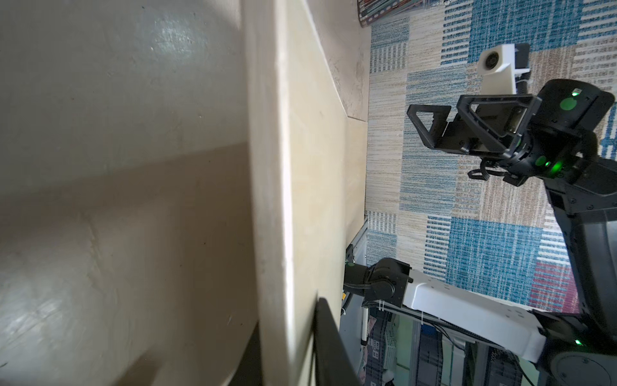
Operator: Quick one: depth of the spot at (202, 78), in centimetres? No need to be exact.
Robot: 17
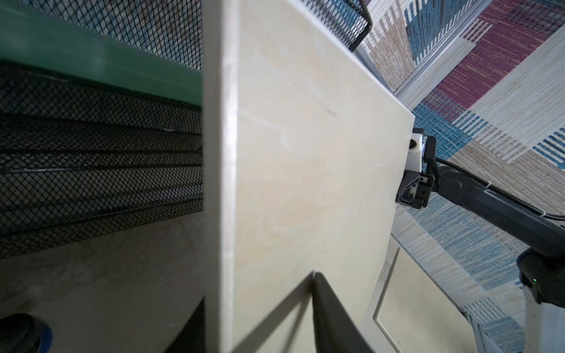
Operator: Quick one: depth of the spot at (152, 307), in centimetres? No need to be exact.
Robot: 25
